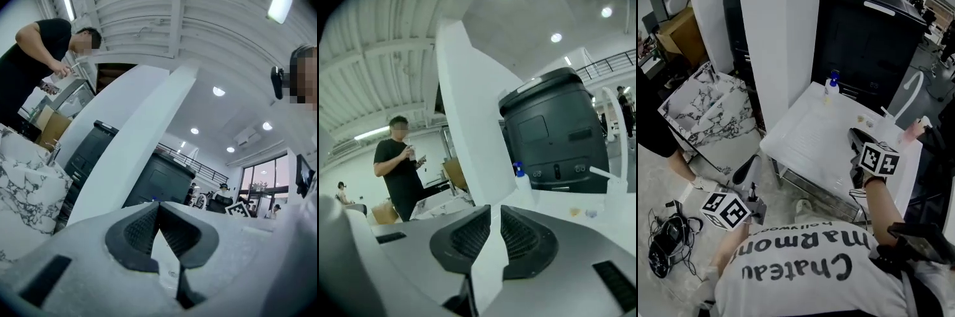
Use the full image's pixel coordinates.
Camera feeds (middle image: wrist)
excess range of the spot at <418, 146> relative to the spot at <536, 150> (cm): 271.5
the spot at <527, 156> minus the blue cap at <520, 173> depth (cm): 17.7
the spot at <431, 119> depth value (cm): 297.2
the spot at <491, 114> depth (cm): 54.9
depth excess of the spot at <504, 111> over the spot at <525, 85> (cm): 20.5
direct distance the spot at <536, 150>–the blue cap at <520, 173> (cm): 22.4
d(the spot at <418, 146>, the spot at <525, 85>) (cm): 361.1
